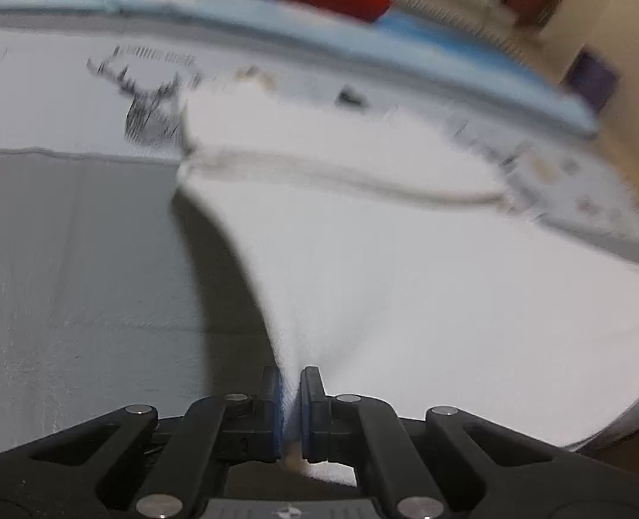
From where the camera is, is pixel (163, 268) the more distant one compared to pixel (446, 118)? Reply YES or NO.
Answer:
NO.
Now find how far pixel (446, 118) is from pixel (58, 37). Answer in a sentence.
Answer:
The 3D distance between pixel (58, 37) and pixel (446, 118) comes to 69.6 centimeters.
Find the distance between pixel (58, 37) and the camera. Answer in a sentence.
Answer:
Pixel (58, 37) appears at a camera distance of 53.6 centimeters.
Estimate, in the real 3D scene, the distance from pixel (175, 101) to pixel (551, 503). Answer in a sentence.
Answer:
The straight-line distance between pixel (175, 101) and pixel (551, 503) is 57.1 centimeters.
Tell me the distance from the viewpoint to pixel (175, 101). Answer in a sentence.
Answer:
The camera is separated from pixel (175, 101) by 52.4 centimeters.
depth from camera for pixel (551, 503)
Answer in a sentence.
Answer:
The camera is separated from pixel (551, 503) by 5.6 centimeters.
Using depth, how far is pixel (51, 32) from pixel (155, 321)? Answer in a sentence.
Answer:
As the crow flies, pixel (51, 32) to pixel (155, 321) is 54.9 centimeters.
